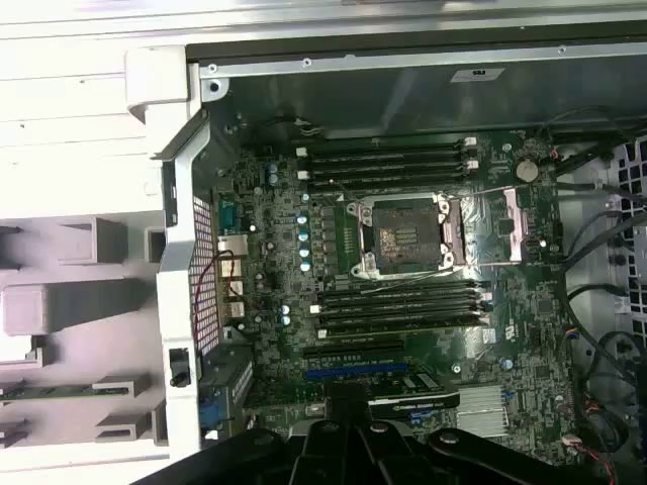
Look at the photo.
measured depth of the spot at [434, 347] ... 0.357 m
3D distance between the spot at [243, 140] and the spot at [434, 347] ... 0.244 m
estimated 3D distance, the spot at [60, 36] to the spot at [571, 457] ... 0.618 m
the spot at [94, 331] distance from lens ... 0.363 m
